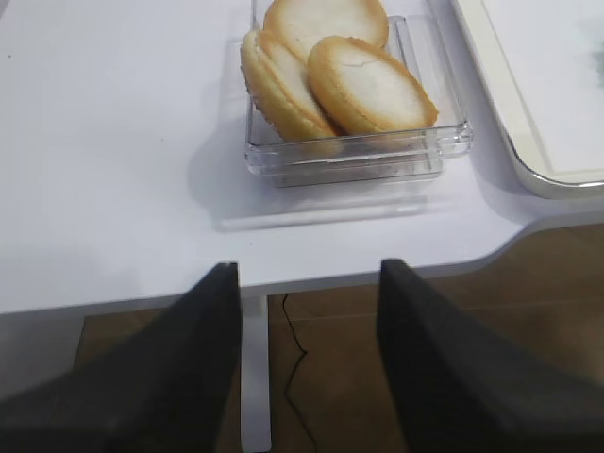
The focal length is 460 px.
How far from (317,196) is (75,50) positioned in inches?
11.40

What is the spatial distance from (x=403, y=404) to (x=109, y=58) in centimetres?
41.9

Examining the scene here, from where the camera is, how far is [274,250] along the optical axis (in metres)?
0.29

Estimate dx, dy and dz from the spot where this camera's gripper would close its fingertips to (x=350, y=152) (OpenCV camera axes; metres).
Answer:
(0.027, -0.060, 0.156)

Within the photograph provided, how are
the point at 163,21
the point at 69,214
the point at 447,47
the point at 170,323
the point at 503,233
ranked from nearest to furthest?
the point at 170,323
the point at 503,233
the point at 69,214
the point at 447,47
the point at 163,21

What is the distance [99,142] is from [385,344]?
31.9 cm

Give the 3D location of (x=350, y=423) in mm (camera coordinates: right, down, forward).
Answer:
(106, 488, 1043)

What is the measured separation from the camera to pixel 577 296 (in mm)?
1136

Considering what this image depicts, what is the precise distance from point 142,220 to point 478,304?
1.02 m

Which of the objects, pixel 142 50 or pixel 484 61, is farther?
pixel 142 50

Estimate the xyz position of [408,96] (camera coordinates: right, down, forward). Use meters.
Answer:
(0.070, -0.072, 0.309)

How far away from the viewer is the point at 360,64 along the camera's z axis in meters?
0.31

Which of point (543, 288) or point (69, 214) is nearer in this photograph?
point (69, 214)

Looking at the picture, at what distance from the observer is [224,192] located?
1.063 ft

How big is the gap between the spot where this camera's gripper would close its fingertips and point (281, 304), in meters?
1.12

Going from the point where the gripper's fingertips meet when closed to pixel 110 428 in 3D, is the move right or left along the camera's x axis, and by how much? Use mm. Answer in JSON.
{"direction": "left", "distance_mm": 22}

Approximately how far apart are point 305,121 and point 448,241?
0.11 m

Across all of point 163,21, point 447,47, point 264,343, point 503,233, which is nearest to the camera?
point 503,233

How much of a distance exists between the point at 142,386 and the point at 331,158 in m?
0.22

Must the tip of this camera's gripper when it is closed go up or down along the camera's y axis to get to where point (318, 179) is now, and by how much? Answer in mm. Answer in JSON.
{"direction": "up", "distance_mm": 45}

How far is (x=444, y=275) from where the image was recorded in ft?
0.93

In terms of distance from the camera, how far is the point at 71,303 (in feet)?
0.94

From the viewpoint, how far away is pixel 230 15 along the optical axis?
1.445ft

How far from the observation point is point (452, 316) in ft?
0.29

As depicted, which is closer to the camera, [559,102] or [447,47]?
[559,102]

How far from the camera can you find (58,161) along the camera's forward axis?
1.171ft

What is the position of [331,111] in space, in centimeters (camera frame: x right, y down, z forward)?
(1.8, -5.7, 28.4)
